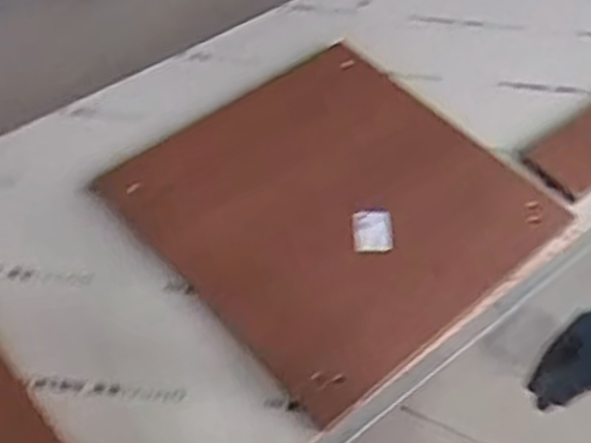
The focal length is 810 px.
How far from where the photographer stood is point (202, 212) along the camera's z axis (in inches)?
42.92

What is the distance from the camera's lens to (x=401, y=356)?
3.125ft

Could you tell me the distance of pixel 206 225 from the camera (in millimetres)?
1080

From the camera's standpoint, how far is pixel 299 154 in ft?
3.82

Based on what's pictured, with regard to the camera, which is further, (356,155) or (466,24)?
(466,24)

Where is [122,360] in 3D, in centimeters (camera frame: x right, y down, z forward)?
(-20.1, 16.1, 95.5)

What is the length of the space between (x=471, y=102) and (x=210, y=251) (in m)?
0.49

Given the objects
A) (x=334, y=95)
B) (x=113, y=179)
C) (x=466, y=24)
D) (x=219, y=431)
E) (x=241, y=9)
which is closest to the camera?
(x=219, y=431)

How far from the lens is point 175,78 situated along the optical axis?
50.63 inches

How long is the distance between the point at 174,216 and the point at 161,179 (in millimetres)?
61

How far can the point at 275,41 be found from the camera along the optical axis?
4.426ft

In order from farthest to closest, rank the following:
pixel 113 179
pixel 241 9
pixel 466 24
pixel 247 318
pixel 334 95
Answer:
pixel 241 9 → pixel 466 24 → pixel 334 95 → pixel 113 179 → pixel 247 318

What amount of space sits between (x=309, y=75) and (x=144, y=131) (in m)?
0.27

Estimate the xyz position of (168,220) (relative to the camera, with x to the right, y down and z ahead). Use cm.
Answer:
(-16.7, -0.1, 108.2)

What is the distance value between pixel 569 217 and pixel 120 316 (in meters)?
0.61

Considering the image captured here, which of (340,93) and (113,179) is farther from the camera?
(340,93)

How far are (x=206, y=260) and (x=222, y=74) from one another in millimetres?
400

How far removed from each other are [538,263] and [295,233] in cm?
32.7

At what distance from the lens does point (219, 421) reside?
90.6 centimetres

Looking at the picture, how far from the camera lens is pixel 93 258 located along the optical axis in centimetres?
104.6

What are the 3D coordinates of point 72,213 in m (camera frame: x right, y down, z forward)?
(-0.301, -0.011, 1.119)

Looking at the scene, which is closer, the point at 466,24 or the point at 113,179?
the point at 113,179

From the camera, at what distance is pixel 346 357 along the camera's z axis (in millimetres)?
956
